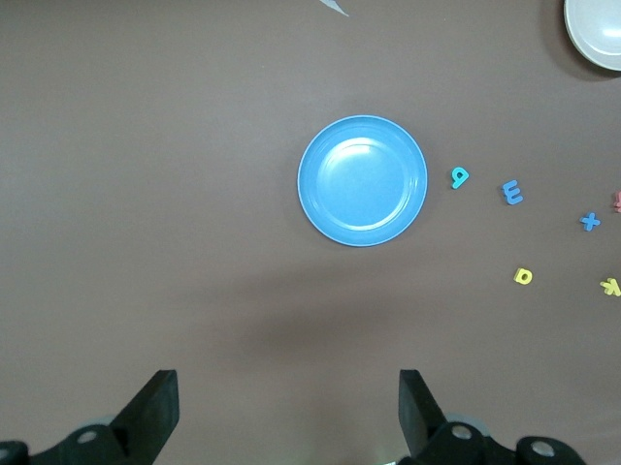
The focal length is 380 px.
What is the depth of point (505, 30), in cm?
56.2
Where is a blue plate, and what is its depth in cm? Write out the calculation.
Location: (363, 170)
Edges: (362, 115), (362, 245)
Apparent size = 245 - 115 = 130 px
True size ≈ 19.6 cm
Depth = focal length × true size / apparent size = 380 × 19.6 / 130 = 57.3 cm
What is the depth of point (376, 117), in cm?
54.8
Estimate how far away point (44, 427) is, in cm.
64.2
